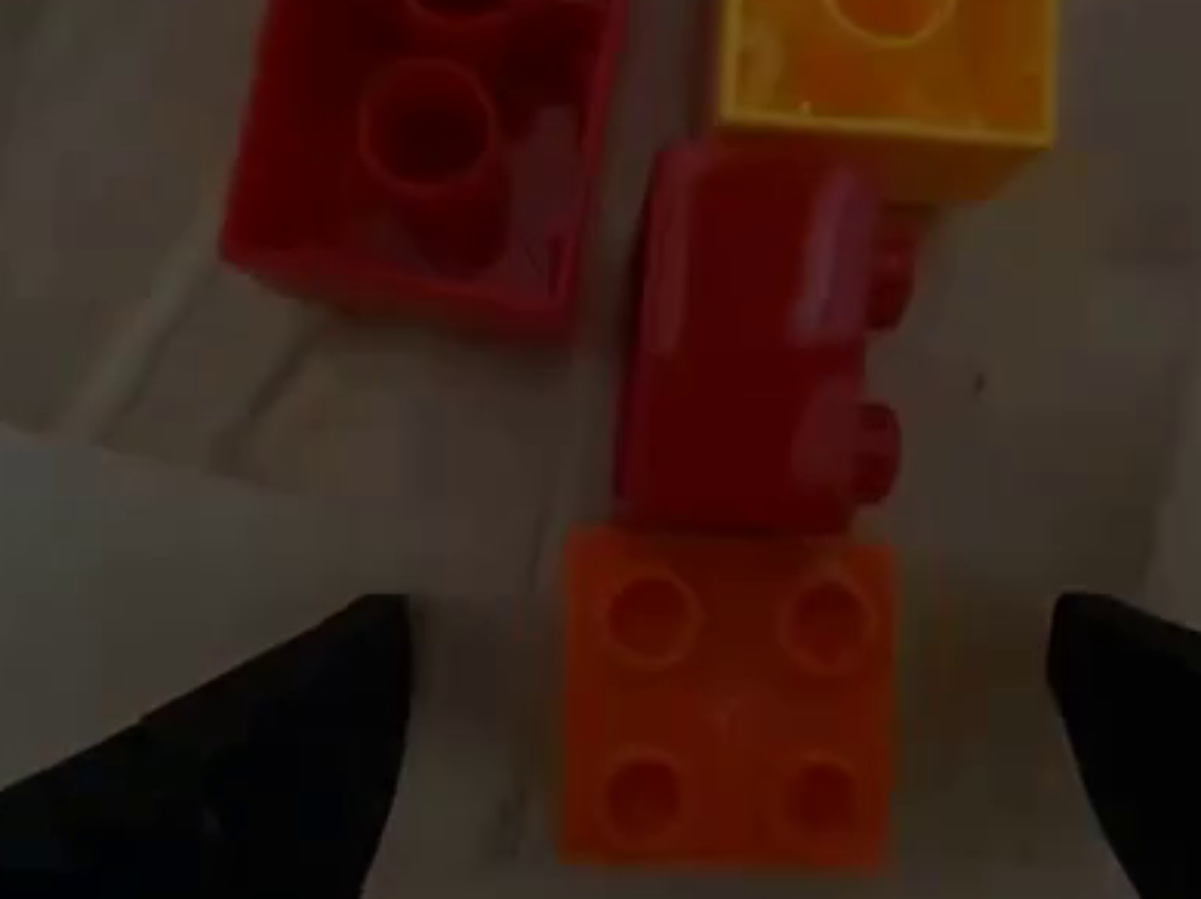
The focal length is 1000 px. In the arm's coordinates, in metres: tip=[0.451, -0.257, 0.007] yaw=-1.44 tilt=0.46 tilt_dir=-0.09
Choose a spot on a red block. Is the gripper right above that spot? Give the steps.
Red block: at (756, 343)
Where the gripper would land: (742, 643)
Offset right in the image: about -0.006 m
Offset up in the image: about 0.026 m
Image right, in the arm's axes = (cos(yaw), sin(yaw)) = (cos(-1.44), sin(-1.44)) = (0.130, -0.991)
Image up, in the arm's axes = (-sin(yaw), cos(yaw)) = (0.991, 0.130)
Move = offset right * image right + offset up * image up = -0.006 * (0.130, -0.991) + 0.026 * (0.991, 0.130) = (0.025, 0.009) m
Goal = tip + move = (0.451, -0.257) + (0.025, 0.009) = (0.476, -0.248) m
Distance to move = sqrt(0.025^2 + 0.009^2) = 0.027 m
Lined up (within 0.02 m)? 0.027 >= 0.02, so no
